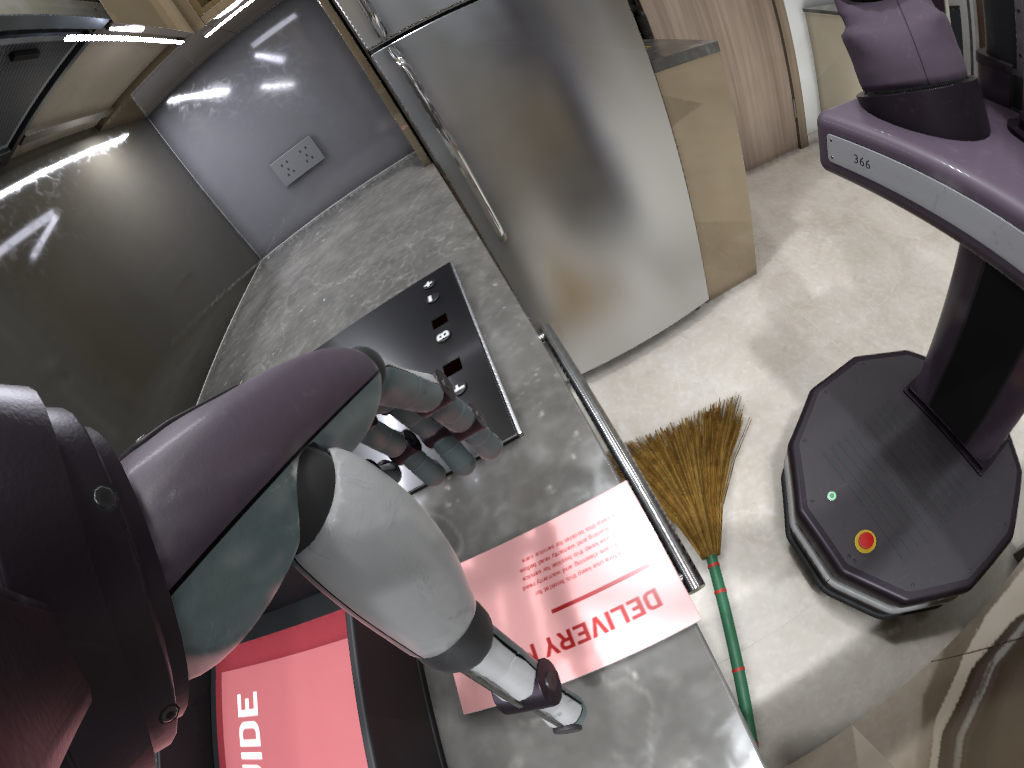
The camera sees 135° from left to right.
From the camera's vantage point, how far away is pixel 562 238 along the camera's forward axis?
108.9 cm

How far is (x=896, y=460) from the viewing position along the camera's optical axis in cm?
64.0

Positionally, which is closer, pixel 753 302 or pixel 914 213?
pixel 914 213

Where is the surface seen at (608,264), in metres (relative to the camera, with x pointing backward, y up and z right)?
(-1.175, 0.336, 0.272)

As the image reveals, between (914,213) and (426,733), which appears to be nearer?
(426,733)

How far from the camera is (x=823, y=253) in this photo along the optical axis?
135.0 cm

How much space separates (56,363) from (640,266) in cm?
136.6

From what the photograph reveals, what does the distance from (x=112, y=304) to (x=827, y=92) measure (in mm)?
2999

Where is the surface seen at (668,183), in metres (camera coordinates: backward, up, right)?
(-1.064, 0.554, 0.433)

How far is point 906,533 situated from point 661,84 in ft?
3.921

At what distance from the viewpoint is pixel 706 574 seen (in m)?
0.930

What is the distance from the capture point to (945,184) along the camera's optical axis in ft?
0.731

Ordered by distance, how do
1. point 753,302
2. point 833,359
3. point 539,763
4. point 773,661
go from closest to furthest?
point 539,763, point 773,661, point 833,359, point 753,302

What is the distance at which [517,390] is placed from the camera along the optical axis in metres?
0.340

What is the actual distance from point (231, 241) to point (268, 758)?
125.5cm

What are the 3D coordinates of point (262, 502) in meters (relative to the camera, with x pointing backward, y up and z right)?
(-0.061, -0.019, -0.041)

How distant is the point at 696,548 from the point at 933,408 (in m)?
0.664

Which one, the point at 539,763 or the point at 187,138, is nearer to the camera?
the point at 539,763

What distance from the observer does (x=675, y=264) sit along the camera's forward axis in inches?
49.01

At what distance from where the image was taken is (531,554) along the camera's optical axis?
0.245 meters

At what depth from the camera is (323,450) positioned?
8.7 centimetres

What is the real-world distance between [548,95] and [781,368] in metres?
1.024

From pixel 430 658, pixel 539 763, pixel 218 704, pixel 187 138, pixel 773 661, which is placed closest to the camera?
pixel 430 658
